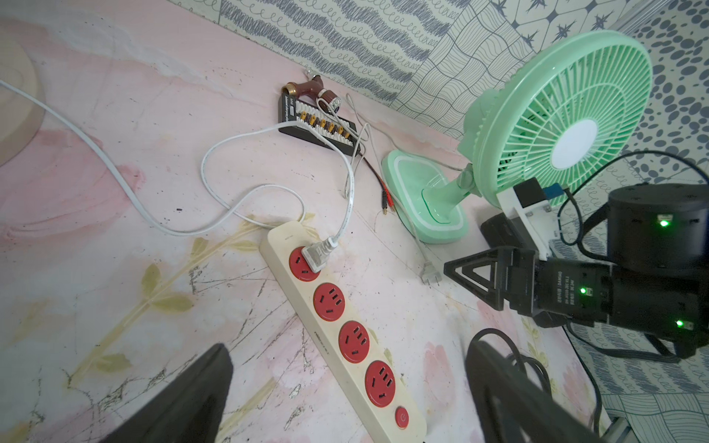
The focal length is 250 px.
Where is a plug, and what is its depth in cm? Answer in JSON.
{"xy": [316, 253], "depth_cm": 25.4}
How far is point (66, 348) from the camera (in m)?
0.172
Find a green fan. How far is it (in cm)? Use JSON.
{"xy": [547, 128], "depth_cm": 28.4}
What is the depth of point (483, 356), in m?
0.087
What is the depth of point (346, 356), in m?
0.243
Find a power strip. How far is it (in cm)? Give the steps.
Location: (377, 394)
Endpoints: (320, 351), (364, 325)
Span in pixels = √((364 − 320)² + (351 − 325)²) = 51 px
Real span ≈ 5.1 cm
Distance = focal length × real span ÷ span in pixels = 250 × 5.1 ÷ 51 = 25.0 cm
